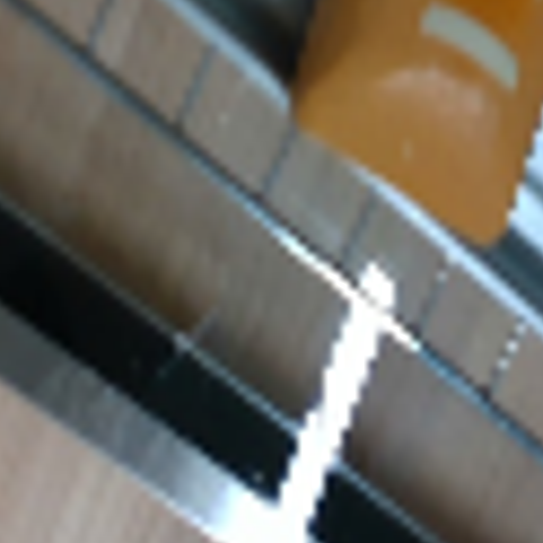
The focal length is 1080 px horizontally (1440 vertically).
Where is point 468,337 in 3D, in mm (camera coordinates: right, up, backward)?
(58, -15, -318)

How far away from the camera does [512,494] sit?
1.108 ft

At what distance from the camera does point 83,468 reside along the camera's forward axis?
1.048 feet

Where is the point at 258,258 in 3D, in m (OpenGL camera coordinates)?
(-0.004, 0.003, -0.309)

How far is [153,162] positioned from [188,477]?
70 mm

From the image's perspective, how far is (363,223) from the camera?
1.012ft

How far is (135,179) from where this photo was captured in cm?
30.0

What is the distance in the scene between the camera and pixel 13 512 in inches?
12.66

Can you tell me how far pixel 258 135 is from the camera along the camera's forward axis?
11.81 inches

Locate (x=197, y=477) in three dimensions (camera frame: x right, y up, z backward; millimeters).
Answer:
(-21, -44, -317)

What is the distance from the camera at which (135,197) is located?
11.86 inches

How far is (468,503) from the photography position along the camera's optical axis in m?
0.336

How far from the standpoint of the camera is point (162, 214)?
303 mm
